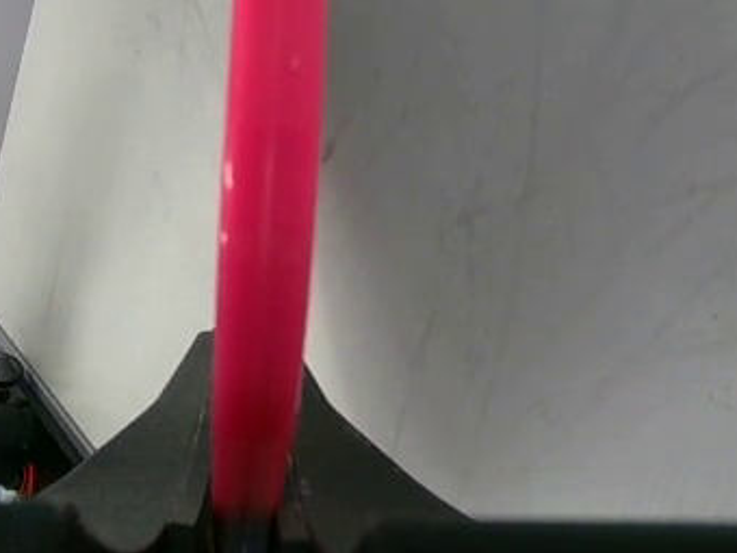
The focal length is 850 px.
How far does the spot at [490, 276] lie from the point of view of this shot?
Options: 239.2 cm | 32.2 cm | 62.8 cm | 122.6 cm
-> 32.2 cm
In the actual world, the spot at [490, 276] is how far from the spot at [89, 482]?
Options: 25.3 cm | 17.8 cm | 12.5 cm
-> 25.3 cm
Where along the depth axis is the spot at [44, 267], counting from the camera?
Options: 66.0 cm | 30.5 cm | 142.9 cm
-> 66.0 cm
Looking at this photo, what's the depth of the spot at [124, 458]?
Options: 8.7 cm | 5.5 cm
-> 8.7 cm
